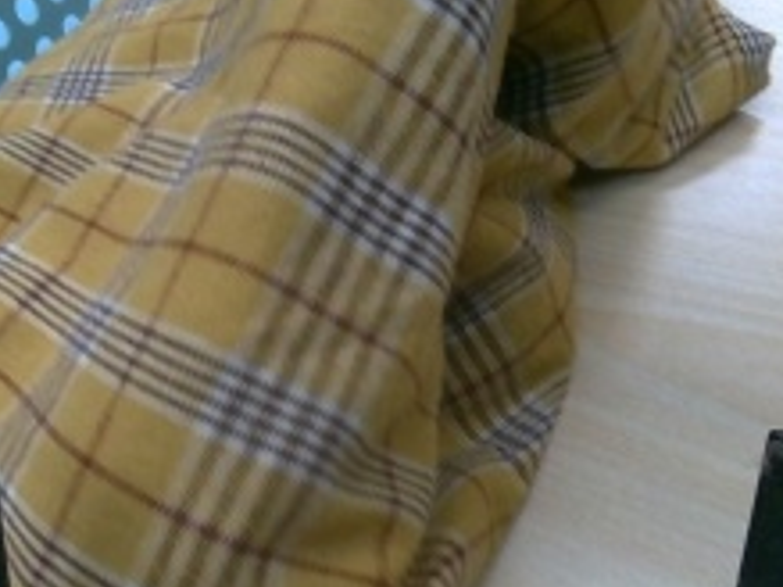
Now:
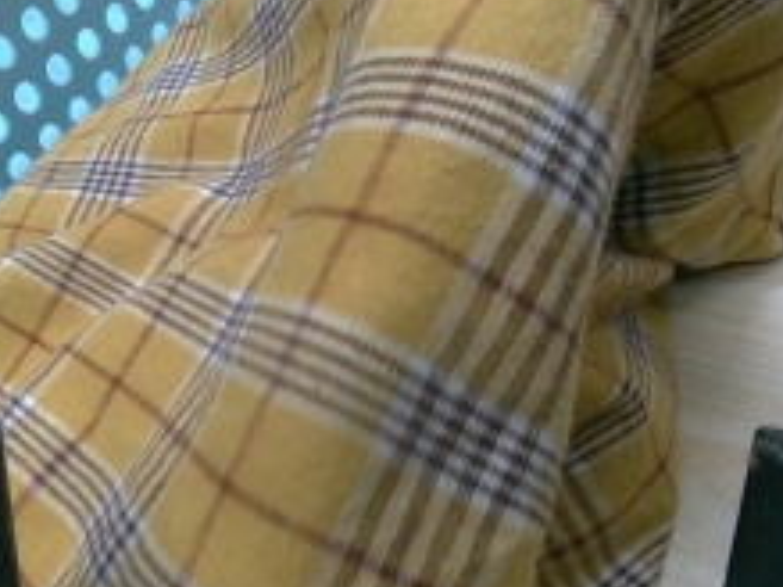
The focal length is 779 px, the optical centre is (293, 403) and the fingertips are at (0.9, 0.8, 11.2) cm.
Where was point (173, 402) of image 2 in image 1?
[141, 229]
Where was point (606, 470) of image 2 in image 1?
[510, 316]
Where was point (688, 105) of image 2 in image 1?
[574, 2]
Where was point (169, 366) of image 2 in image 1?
[138, 204]
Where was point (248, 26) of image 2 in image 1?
out of view
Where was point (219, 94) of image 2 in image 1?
[181, 8]
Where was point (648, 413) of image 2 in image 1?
[546, 268]
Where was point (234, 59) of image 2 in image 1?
out of view
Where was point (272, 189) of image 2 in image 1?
[226, 68]
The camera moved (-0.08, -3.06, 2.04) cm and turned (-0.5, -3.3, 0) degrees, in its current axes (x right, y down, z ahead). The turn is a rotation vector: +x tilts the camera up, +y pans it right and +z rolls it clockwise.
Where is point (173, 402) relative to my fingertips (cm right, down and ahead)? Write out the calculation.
Same point in image 1: (141, 229)
Lens distortion: small
With the camera's turn undone = (141, 229) rotated by (0.5, 3.3, 0) degrees = (187, 224)
Parallax in y = 224 - 402 = -178 px
Pixels from centre = 224 - 403 = -179 px
Depth = (focal length * move down - pixels from centre * move ahead) / parallax = (779 * (-3.06) - (-179) * 2.04) / (-178) = (-2383.74 - (-365.16)) / (-178) = -2018.58 / (-178) = 11.3 cm
Right of the camera = (x - centre x) * depth / focal length = (173 - 293) * 11.3 / 779 = -1.7 cm
Down from the camera = (y - centre y) * depth / focal length = (402 - 403) * 11.3 / 779 = 0.0 cm
Offset = (right, down, depth) - fingertips = (-1.7, 0.0, 11.3) - (0.9, 0.8, 11.2) = (-2.6, -0.8, 0.1) cm
Between the fingers? maybe
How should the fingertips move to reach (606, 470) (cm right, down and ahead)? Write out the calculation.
Same point in image 1: (510, 316)
Lens distortion: small
With the camera's turn undone = (510, 316) rotated by (0.5, 3.3, 0) degrees = (559, 307)
Parallax in y = 307 - 470 = -163 px
Pixels from centre = 307 - 403 = -96 px
Depth = (focal length * move down - pixels from centre * move ahead) / parallax = (779 * (-3.06) - (-96) * 2.04) / (-163) = (-2383.74 - (-195.84)) / (-163) = -2187.9 / (-163) = 13.4 cm
Right of the camera = (x - centre x) * depth / focal length = (606 - 293) * 13.4 / 779 = 5.4 cm
Down from the camera = (y - centre y) * depth / focal length = (470 - 403) * 13.4 / 779 = 1.2 cm
Offset = (right, down, depth) - fingertips = (5.4, 1.2, 13.4) - (0.9, 0.8, 11.2) = (4.5, 0.4, 2.2) cm
Between the fingers? no
